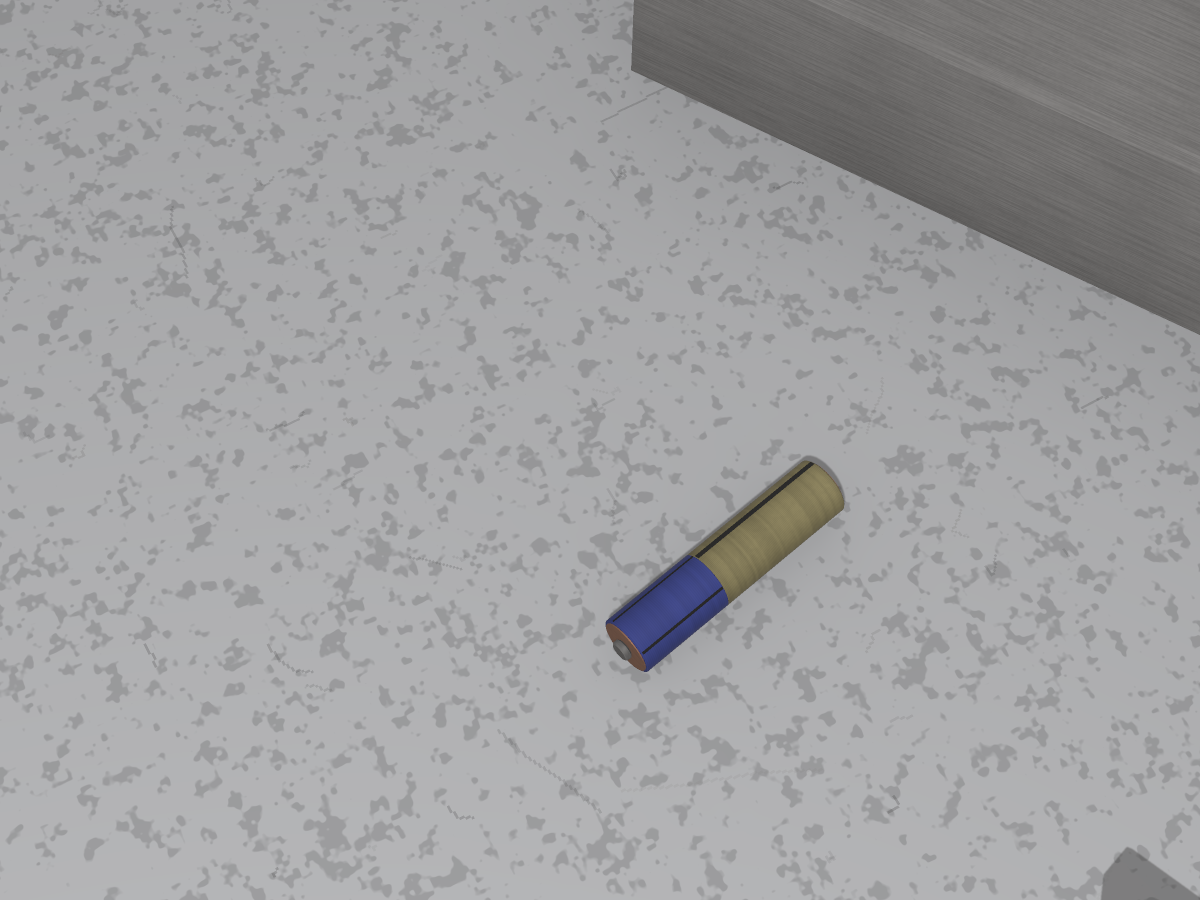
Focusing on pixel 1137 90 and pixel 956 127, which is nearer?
pixel 956 127

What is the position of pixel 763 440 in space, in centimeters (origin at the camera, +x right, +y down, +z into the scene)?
(2.8, -0.2, 33.8)

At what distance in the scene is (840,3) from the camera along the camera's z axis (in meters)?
0.329

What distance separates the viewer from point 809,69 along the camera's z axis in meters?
0.344

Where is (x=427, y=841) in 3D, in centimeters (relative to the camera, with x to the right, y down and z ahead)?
(-2.7, 6.1, 30.7)

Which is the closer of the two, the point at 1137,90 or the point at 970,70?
the point at 970,70

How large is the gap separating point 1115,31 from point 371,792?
0.199 metres

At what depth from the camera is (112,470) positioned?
0.335 m

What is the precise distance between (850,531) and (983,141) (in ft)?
0.230

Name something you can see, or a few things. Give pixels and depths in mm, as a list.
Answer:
- battery [724,566]: 317 mm

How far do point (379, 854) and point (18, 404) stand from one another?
0.335ft

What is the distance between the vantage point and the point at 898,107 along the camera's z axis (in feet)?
1.115

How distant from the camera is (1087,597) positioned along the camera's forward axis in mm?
326

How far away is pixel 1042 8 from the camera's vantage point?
37.6 centimetres

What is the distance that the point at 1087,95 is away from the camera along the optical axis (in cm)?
36.7

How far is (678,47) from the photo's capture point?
14.11 inches

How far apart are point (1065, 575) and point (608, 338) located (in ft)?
0.288

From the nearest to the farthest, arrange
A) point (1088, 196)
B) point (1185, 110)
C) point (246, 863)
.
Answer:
point (246, 863), point (1088, 196), point (1185, 110)
